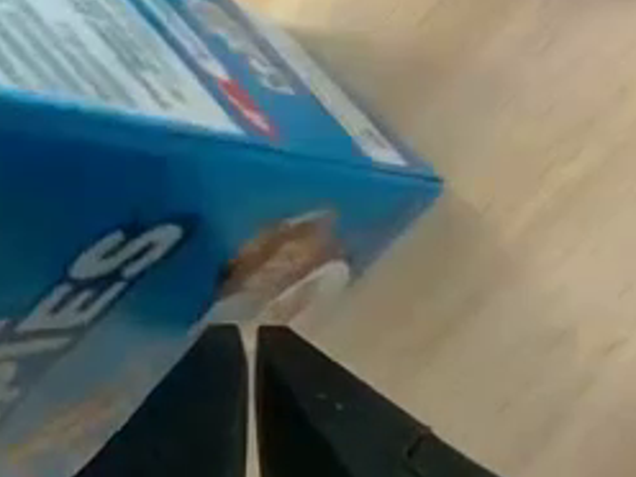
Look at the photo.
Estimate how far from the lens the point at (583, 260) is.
~14.1 cm.

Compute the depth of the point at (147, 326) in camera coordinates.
~9.1 cm.

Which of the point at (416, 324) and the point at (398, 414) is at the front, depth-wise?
The point at (398, 414).

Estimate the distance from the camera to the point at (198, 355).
~9.3 cm.

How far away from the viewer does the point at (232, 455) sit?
~7.1 cm.

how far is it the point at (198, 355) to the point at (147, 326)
~0.7 cm.

